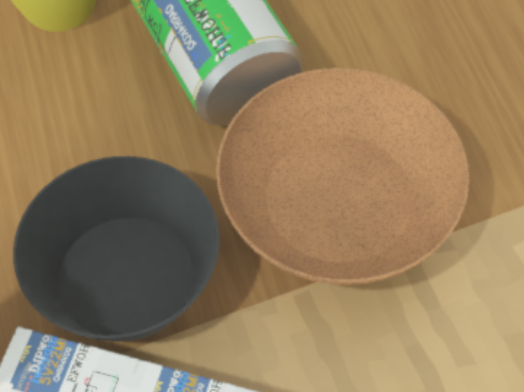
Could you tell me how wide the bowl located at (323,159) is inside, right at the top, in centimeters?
12.7
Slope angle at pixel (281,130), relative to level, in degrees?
42
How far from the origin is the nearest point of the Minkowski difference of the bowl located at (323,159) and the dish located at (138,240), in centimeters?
0.6
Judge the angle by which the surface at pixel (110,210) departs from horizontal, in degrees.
68
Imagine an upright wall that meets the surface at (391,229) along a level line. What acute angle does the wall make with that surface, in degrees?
90
